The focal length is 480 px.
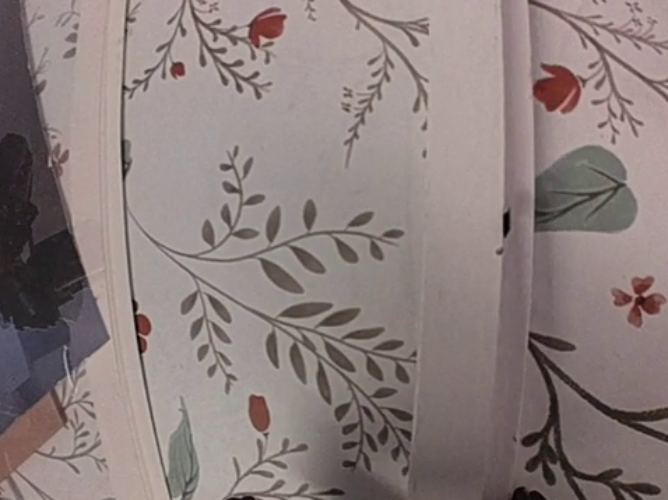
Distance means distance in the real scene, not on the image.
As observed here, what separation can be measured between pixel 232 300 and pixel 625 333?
93mm

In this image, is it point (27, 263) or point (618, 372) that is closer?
point (618, 372)

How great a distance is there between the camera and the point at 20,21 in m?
0.171

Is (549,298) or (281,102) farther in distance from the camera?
(281,102)

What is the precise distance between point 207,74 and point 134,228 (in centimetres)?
4.9

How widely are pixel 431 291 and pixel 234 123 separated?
0.223 ft

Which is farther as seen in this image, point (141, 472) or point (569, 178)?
point (141, 472)

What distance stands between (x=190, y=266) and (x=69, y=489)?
0.102 metres

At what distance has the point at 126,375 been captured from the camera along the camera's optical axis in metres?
0.130

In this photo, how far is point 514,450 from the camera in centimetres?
9.2

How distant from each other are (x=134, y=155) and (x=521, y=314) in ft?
0.378

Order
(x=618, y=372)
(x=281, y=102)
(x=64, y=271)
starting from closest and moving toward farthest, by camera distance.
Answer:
(x=618, y=372) < (x=281, y=102) < (x=64, y=271)

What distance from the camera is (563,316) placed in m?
0.091

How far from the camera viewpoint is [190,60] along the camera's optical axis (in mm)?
130

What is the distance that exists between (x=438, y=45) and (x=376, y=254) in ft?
0.165

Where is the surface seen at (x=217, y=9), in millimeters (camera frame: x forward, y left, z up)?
(128, 36, 72)

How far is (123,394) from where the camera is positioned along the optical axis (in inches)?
5.14

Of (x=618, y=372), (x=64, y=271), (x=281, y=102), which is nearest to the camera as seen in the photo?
(x=618, y=372)

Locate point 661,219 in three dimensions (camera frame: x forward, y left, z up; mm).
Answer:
(84, -69, 7)

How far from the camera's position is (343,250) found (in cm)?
10.9

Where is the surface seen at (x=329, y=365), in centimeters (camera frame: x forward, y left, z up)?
(10.8, 0.1, -2.7)

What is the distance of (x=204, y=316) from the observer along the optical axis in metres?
0.121

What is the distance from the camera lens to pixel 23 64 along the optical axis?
16.4cm
